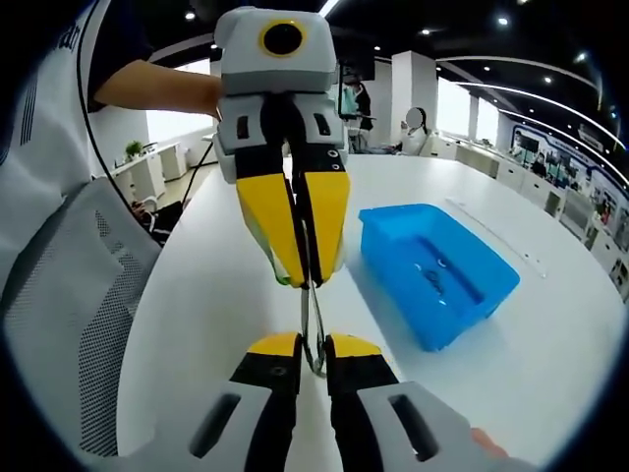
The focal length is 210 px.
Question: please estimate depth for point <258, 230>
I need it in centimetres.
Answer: 8.2 cm

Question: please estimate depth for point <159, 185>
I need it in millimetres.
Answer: 2483 mm

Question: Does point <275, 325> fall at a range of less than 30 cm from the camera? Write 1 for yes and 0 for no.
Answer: 1

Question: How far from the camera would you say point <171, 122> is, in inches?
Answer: 114.9 in

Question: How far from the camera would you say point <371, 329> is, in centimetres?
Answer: 16.5 cm

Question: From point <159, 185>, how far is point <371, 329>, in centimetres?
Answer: 352.8 cm

